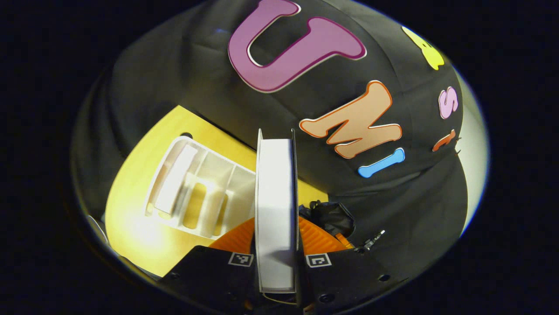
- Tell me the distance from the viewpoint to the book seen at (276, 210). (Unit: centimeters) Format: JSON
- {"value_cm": 10.6}
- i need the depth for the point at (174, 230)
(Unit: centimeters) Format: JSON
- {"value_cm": 27.6}
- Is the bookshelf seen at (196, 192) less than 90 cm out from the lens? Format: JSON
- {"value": true}
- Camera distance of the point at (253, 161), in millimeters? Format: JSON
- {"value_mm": 661}
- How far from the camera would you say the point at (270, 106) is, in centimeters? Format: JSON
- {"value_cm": 40.2}
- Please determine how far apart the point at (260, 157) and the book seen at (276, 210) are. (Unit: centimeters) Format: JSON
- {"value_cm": 5.7}
